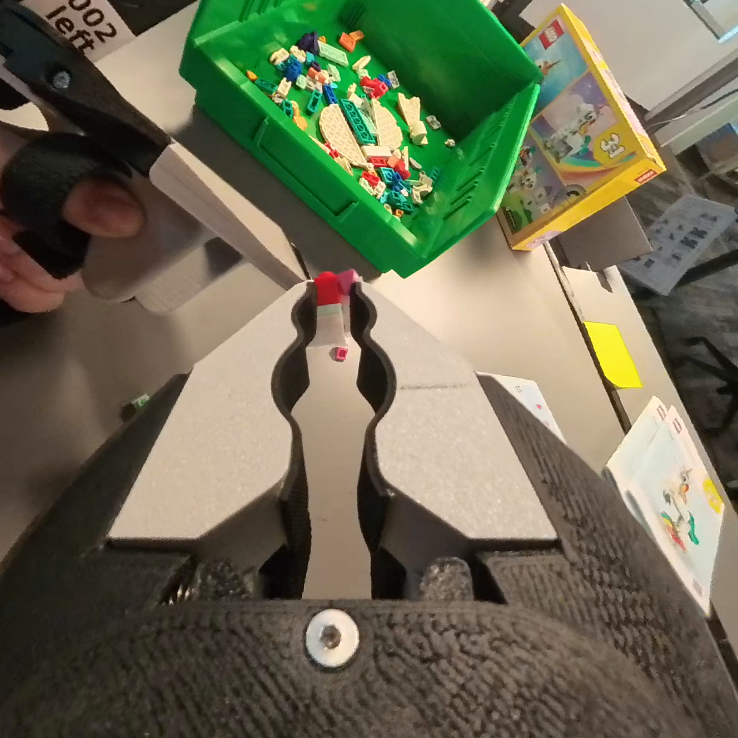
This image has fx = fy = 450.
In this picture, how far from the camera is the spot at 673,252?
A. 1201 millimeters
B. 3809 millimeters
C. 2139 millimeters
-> C. 2139 millimeters
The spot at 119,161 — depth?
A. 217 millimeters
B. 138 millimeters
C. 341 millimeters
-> B. 138 millimeters
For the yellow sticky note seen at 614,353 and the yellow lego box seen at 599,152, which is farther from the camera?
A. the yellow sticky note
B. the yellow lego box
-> A. the yellow sticky note
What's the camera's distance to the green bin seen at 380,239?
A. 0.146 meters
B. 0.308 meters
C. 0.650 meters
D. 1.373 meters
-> B. 0.308 meters
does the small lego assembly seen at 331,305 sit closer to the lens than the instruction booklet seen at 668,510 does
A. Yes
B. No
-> A. Yes
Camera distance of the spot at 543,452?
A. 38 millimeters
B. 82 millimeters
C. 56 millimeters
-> B. 82 millimeters
